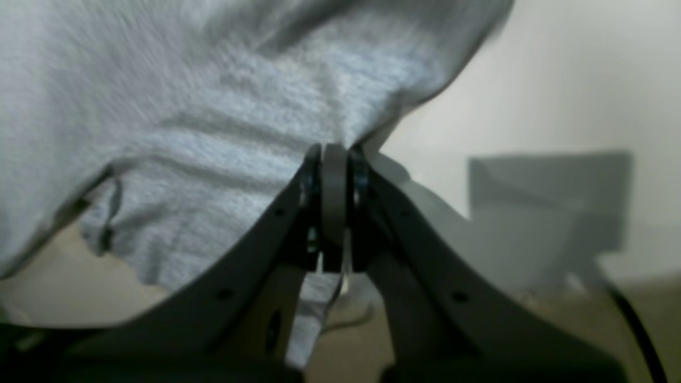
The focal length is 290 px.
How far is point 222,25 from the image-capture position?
116 mm

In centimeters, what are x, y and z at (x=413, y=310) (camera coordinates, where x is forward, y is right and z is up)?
(6.6, 1.6, -2.7)

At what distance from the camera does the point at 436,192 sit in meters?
0.12

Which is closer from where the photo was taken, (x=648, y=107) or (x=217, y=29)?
(x=648, y=107)

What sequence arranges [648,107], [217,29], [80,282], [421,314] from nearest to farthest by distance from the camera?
[421,314] < [648,107] < [217,29] < [80,282]

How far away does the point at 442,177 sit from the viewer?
11.2 cm

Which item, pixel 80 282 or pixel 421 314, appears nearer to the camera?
pixel 421 314

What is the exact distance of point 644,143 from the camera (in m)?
0.09

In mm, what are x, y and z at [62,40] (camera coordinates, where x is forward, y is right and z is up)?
(159, -155, 85)

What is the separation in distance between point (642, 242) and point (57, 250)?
1.134ft

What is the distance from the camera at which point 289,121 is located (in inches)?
4.77

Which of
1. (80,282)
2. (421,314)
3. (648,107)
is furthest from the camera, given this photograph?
(80,282)

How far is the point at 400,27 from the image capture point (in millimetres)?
96

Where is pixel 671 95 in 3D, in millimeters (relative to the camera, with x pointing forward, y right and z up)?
(80, 93, 27)

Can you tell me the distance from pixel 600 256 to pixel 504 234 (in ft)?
0.10

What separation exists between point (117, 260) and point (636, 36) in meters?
0.28

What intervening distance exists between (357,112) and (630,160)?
87mm

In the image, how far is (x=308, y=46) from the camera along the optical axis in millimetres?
109

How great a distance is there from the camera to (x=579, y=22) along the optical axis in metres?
0.08

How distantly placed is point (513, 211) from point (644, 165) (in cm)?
3.8

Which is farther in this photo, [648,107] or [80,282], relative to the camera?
[80,282]

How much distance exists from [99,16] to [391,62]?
15.4cm

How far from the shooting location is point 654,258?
0.10 m
